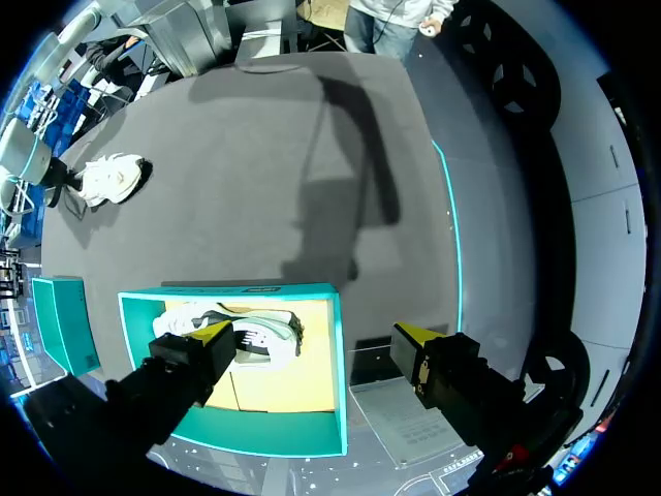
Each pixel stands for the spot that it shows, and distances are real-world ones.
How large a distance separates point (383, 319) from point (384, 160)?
1.070 feet

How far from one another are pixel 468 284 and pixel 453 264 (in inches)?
43.19

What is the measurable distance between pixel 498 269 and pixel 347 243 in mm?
1524

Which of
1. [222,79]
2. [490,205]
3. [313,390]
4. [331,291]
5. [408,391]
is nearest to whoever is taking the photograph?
[331,291]

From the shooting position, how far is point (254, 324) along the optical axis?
303 millimetres

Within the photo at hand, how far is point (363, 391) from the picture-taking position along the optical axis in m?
0.360

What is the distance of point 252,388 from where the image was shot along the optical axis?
370 millimetres

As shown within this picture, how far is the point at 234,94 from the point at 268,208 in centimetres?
33.0

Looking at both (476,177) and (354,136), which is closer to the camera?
(354,136)

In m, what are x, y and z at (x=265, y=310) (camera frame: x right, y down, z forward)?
(-0.103, 0.113, 0.371)

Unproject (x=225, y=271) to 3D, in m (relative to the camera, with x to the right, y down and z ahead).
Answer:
(-0.189, 0.046, 0.391)

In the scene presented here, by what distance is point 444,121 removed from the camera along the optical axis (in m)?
1.323

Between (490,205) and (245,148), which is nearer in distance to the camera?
(245,148)

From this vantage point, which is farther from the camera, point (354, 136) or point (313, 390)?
point (354, 136)

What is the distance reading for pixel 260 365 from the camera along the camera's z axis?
287mm

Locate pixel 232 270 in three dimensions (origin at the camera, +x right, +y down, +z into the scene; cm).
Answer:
(-17.3, 4.3, 39.2)

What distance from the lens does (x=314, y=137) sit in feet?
1.372

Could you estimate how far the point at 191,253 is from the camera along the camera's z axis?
390 mm

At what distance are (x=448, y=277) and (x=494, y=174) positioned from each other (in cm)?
157.5

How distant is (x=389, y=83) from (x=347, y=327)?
0.605 meters

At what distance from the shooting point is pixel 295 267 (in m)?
0.399

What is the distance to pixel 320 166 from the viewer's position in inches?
16.33

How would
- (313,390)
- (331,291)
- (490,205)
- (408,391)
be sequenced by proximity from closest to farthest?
(331,291), (408,391), (313,390), (490,205)
